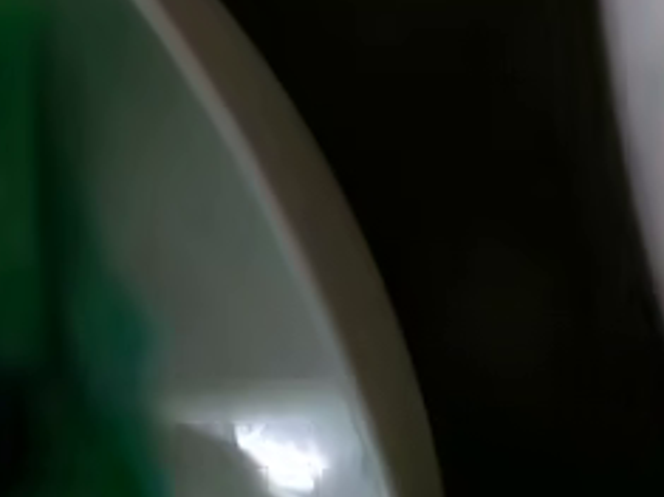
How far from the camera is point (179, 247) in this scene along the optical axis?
0.110m

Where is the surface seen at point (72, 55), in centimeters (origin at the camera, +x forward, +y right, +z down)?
(11.0, -2.9, -2.2)

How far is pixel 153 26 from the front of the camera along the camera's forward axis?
0.321 feet

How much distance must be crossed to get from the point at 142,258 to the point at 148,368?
14 millimetres

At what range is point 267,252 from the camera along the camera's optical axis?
10.3 cm

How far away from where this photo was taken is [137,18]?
4.11 inches

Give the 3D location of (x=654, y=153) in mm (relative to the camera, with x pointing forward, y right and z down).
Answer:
(76, 28, -8)

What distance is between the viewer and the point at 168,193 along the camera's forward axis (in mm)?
109

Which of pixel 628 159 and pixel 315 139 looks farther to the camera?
pixel 315 139

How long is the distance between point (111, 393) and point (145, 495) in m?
0.014

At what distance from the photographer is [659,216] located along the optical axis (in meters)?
0.077

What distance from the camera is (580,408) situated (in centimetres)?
8.7

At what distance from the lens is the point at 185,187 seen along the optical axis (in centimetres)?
10.7

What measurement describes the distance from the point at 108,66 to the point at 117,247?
22 mm

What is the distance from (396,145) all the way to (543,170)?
0.65 inches

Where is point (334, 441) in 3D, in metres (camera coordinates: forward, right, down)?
(0.104, 0.001, 0.022)

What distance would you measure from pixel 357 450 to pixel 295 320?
16 mm

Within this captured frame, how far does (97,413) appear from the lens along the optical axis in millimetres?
123

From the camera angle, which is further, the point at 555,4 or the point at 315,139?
the point at 315,139

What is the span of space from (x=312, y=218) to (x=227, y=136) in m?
0.012
